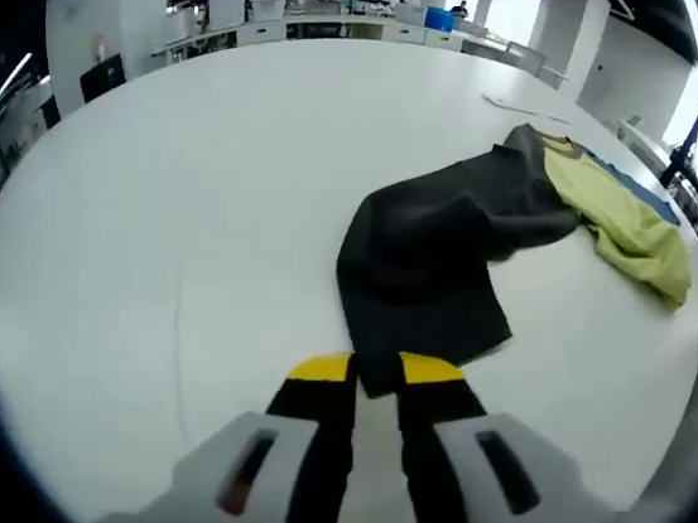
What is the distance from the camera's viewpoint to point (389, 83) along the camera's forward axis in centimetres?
36.4

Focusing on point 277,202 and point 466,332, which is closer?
point 466,332

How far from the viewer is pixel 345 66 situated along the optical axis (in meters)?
0.421

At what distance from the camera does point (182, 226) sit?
173 mm

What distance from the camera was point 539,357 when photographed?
0.415 feet

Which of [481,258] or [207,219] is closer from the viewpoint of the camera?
[481,258]

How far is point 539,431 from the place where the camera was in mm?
99

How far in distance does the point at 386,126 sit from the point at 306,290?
0.697ft

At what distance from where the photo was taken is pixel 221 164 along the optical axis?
21.6cm

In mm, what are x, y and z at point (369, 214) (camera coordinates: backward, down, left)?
(-168, -30, -13)

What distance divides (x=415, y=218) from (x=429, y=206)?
0.033 meters

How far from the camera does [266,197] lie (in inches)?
7.57

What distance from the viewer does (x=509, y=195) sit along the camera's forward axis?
20.6 centimetres

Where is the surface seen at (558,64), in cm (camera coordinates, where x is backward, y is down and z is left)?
(-216.9, -291.1, -307.6)

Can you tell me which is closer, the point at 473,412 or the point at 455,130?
the point at 473,412

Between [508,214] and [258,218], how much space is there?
195mm

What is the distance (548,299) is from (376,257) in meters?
0.129
